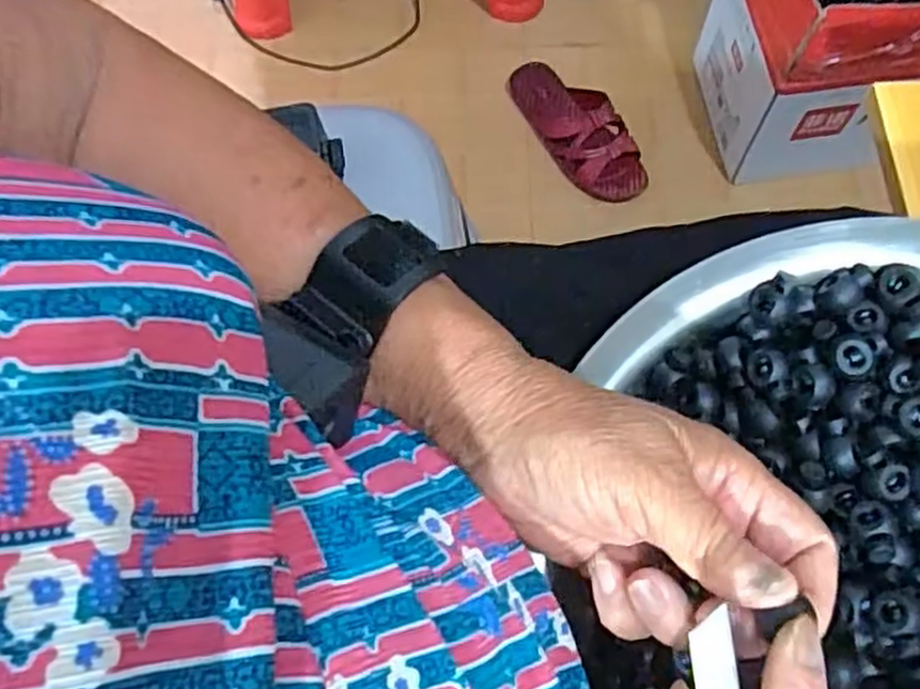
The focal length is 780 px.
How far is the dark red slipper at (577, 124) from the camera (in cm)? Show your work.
Opposite edges: (532, 62), (630, 201)
Real span across the line of sight ≈ 22.0 cm
Apparent span = √((630 − 532)² + (201 − 62)²) = 170 px
Depth = focal length × real span / apparent span = 780 × 22.0 / 170 = 100.9 cm
